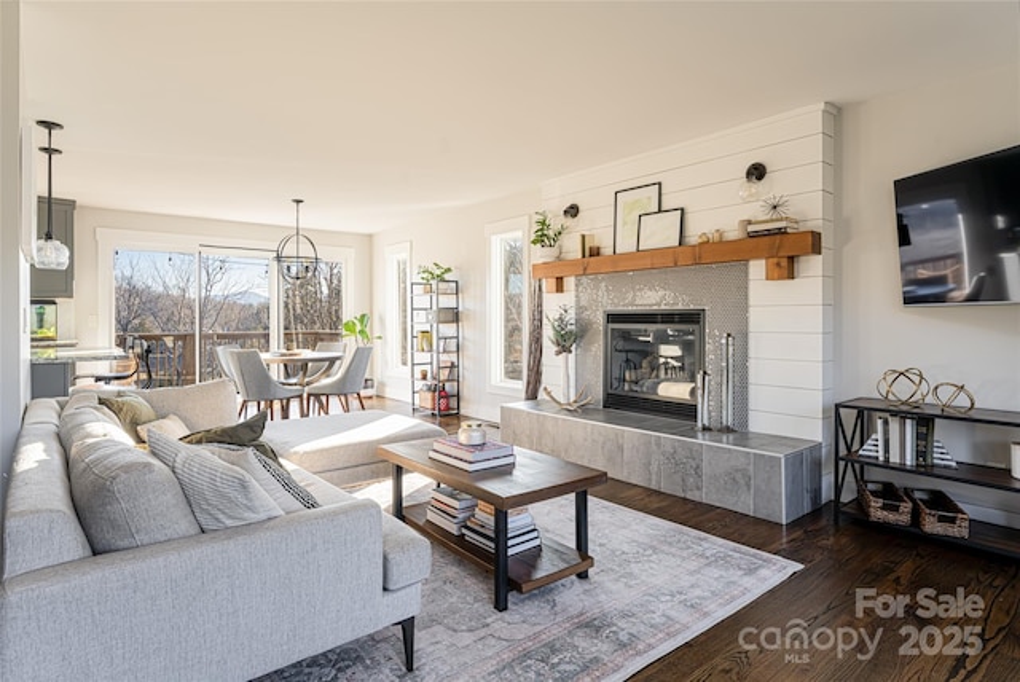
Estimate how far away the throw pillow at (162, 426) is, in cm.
289.9
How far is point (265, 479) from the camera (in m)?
1.943
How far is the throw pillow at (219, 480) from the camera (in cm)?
160.9
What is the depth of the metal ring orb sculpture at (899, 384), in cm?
332.3
